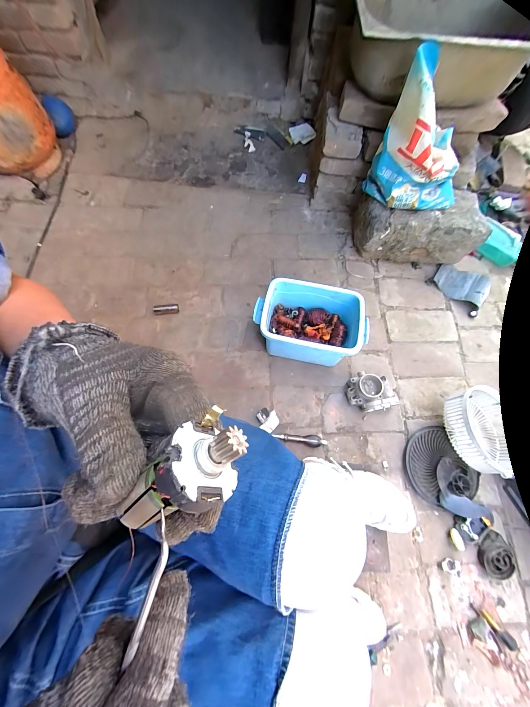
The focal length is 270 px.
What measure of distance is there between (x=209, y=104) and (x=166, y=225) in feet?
1.948

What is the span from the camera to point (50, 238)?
0.967m

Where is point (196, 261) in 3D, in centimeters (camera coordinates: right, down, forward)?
(-24.2, -32.8, 94.8)

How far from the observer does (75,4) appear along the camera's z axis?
1.081m

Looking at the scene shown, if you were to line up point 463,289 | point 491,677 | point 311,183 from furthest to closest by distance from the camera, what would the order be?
point 311,183
point 463,289
point 491,677

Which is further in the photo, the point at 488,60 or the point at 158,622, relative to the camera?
the point at 488,60

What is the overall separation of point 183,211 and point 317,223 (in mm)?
519

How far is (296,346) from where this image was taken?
2.262 feet

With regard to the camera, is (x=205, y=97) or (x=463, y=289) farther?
(x=205, y=97)

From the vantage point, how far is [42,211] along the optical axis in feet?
3.295

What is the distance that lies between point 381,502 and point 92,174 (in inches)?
56.92

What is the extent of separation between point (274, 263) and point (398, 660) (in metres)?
1.071

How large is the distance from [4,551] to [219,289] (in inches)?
31.95

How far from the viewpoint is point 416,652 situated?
57.9cm

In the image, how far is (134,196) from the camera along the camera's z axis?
3.382 feet

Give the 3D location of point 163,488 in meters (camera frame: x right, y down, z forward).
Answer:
(-0.037, 0.049, 0.096)

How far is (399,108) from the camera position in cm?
65.1

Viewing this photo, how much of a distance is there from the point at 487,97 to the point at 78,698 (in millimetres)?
1142

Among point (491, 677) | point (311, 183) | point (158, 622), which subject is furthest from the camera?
point (311, 183)

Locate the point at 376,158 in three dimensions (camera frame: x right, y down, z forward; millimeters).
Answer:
(314, -552, 755)

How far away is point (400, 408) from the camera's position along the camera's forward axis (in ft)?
2.532

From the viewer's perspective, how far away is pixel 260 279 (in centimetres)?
91.4

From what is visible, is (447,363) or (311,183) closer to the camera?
(447,363)
